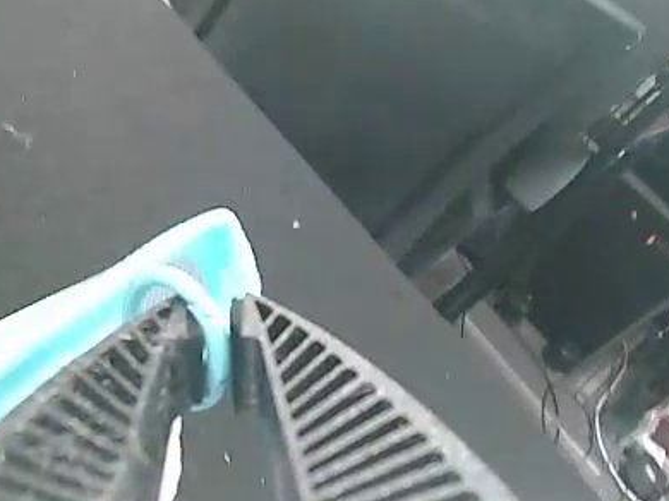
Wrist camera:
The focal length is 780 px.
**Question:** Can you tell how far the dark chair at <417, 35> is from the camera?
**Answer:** ~705 millimeters.

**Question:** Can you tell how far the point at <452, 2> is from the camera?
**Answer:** ~679 millimeters.

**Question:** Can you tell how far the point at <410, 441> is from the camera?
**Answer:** ~98 millimeters.

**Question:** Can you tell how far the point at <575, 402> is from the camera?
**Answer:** ~1818 millimeters.

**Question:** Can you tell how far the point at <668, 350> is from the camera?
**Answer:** ~1925 millimeters.

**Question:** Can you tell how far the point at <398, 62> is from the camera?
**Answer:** ~728 millimeters.

